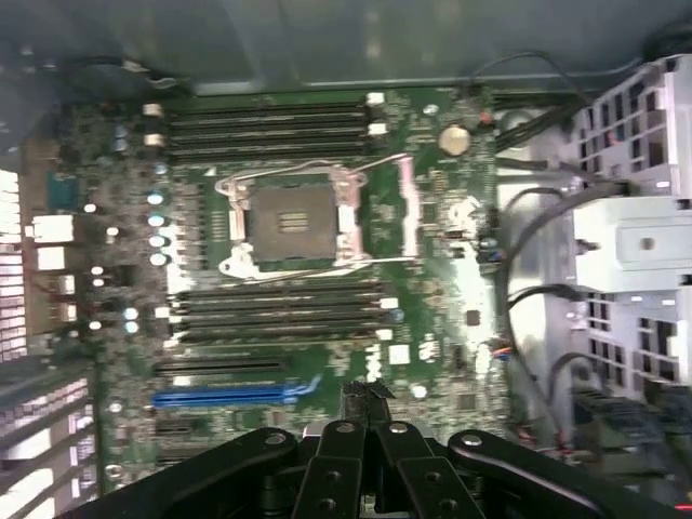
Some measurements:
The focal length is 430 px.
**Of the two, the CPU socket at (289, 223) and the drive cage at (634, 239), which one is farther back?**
Ranking the CPU socket at (289, 223) and the drive cage at (634, 239) by depth, the farther comes out as the CPU socket.

